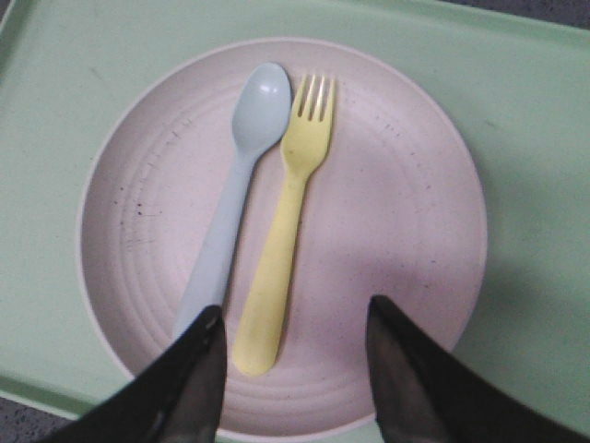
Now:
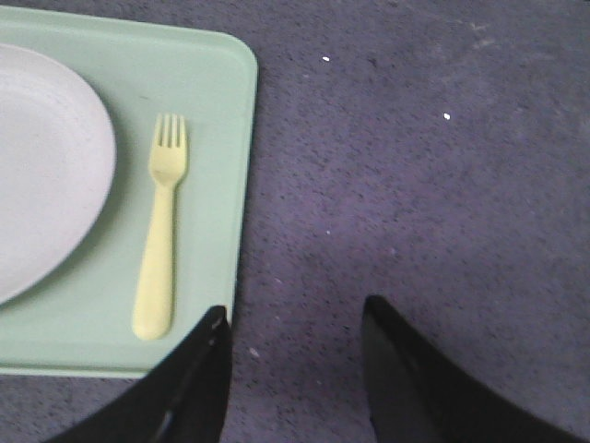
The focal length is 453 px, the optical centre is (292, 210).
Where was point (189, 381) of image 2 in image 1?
on the gripper
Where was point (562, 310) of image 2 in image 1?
out of view
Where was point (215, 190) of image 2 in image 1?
out of view
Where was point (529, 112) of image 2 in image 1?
out of view
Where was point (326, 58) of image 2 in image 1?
out of view
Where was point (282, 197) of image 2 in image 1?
out of view
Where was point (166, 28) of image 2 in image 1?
[537, 23]
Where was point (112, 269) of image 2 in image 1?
hidden
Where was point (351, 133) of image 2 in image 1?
out of view
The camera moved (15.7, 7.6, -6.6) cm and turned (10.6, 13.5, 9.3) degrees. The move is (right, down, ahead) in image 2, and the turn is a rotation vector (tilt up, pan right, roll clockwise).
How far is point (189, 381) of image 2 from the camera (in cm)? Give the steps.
In image 1: it moves with the camera, so can't triangulate
Depth ≈ 7.8 cm
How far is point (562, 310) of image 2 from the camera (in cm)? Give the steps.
In image 1: out of view, so can't triangulate
Depth ≈ 32.3 cm
